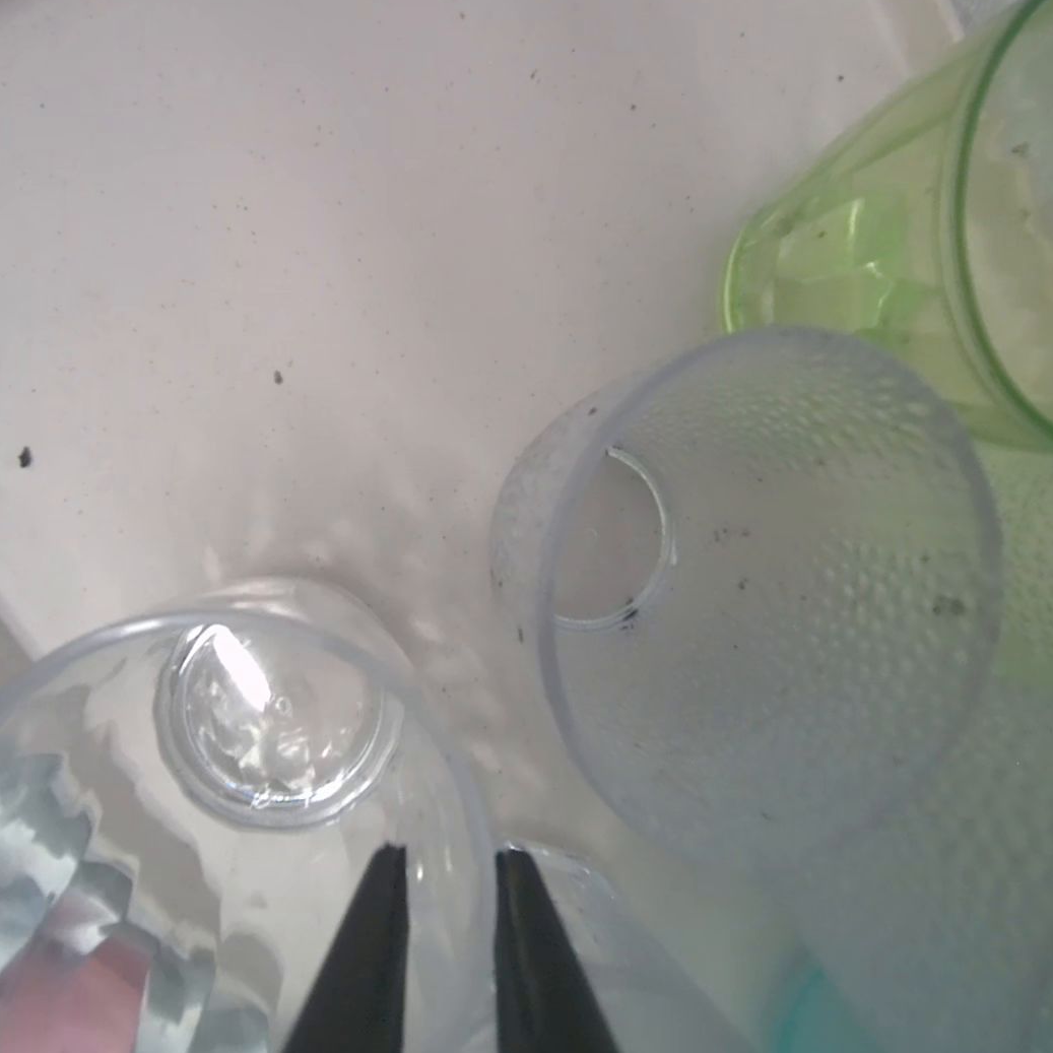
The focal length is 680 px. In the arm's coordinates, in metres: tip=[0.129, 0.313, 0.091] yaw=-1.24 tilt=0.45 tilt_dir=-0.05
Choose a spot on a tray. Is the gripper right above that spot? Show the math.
Tray: at (159, 205)
Where the gripper would land: (389, 696)
Offset right in the image ≈ -0.050 m
Offset up in the image ≈ 0.107 m
Image right, in the arm's axes = (cos(yaw), sin(yaw)) = (cos(-1.24), sin(-1.24)) = (0.325, -0.946)
Image up, in the arm's axes = (-sin(yaw), cos(yaw)) = (0.946, 0.325)
Move = offset right * image right + offset up * image up = -0.050 * (0.325, -0.946) + 0.107 * (0.946, 0.325) = (0.085, 0.082) m
Goal = tip + move = (0.129, 0.313) + (0.085, 0.082) = (0.214, 0.395) m
Length of the move = sqrt(0.085^2 + 0.082^2) = 0.118 m
Lined up (within 0.02 m)? 0.118 >= 0.02, so no
